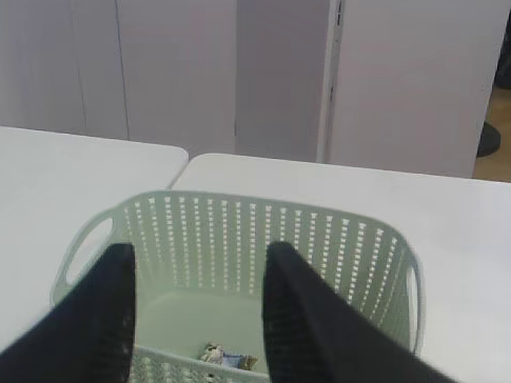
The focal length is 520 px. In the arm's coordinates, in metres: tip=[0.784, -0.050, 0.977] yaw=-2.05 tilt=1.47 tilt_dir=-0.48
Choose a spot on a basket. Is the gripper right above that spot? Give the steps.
Basket: pixel (253, 224)
Going straight down, the gripper lands: below the image
Error right in the image ≈ 0.042 m
Error up in the image ≈ 0.235 m
Image right, in the arm's axes = (cos(yaw), sin(yaw)) = (cos(-2.05), sin(-2.05)) = (-0.461, -0.887)
Image up, in the arm's axes = (-sin(yaw), cos(yaw)) = (0.887, -0.461)
Move = error right * image right + error up * image up = 0.042 * (-0.461, -0.887) + 0.235 * (0.887, -0.461) = (0.189, -0.146) m
New position = tip + move = (0.784, -0.050) + (0.189, -0.146) = (0.973, -0.196) m
Length of the move = sqrt(0.189^2 + (-0.146)^2) = 0.239 m
Lined up (within 0.02 m)? 0.239 >= 0.02, so no
